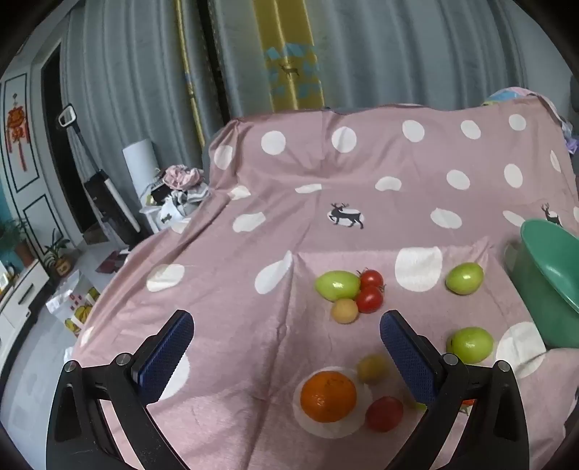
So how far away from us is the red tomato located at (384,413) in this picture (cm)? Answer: about 11.7 cm
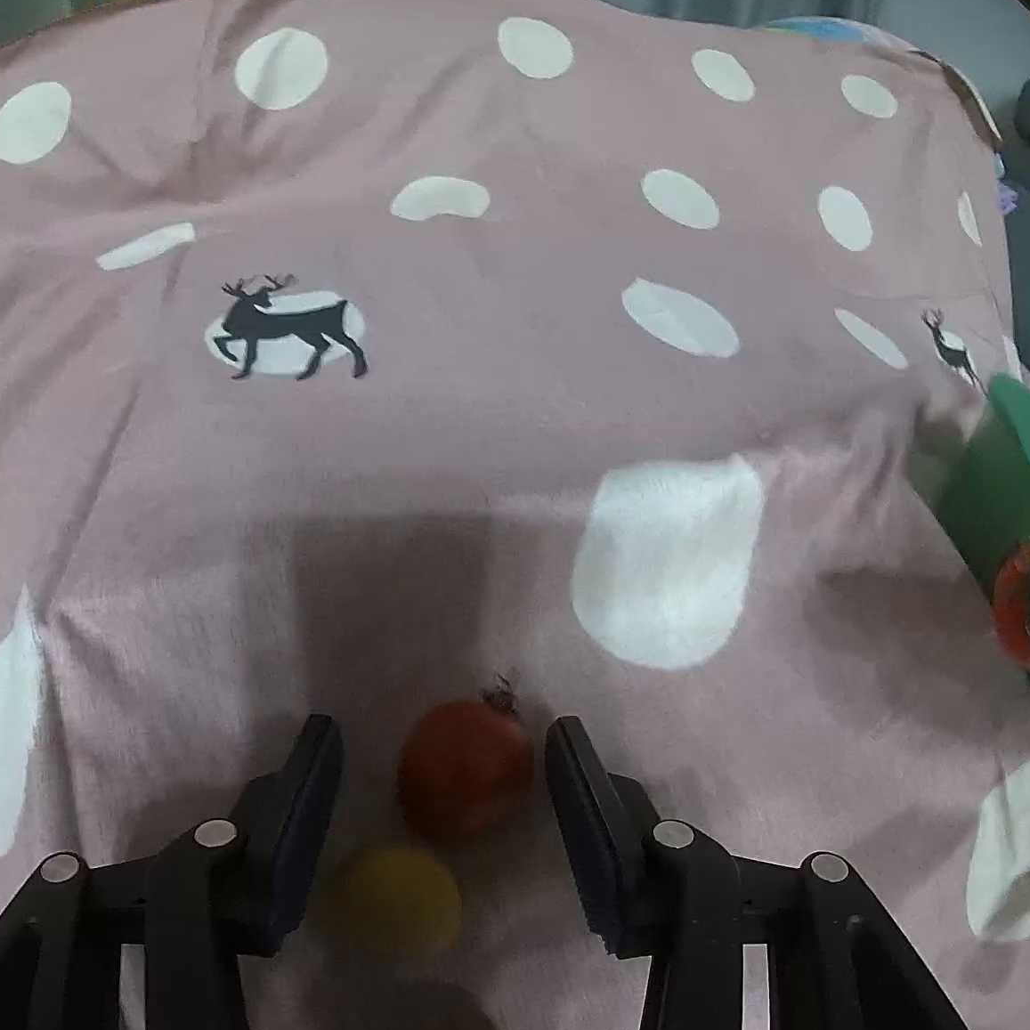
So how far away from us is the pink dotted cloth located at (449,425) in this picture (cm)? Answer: about 17.8 cm
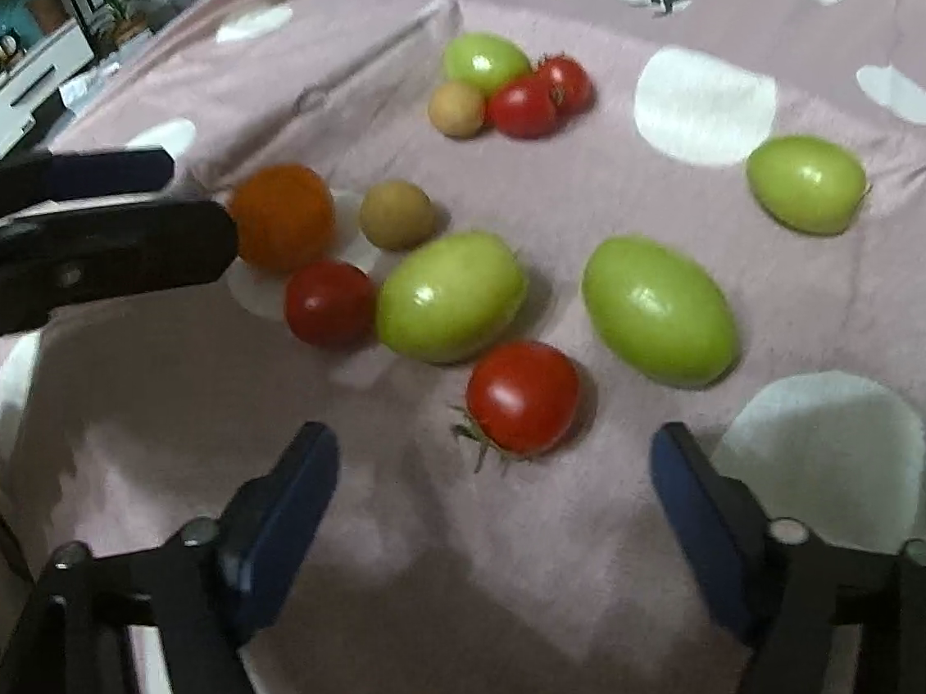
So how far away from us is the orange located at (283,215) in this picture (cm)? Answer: about 16.7 cm
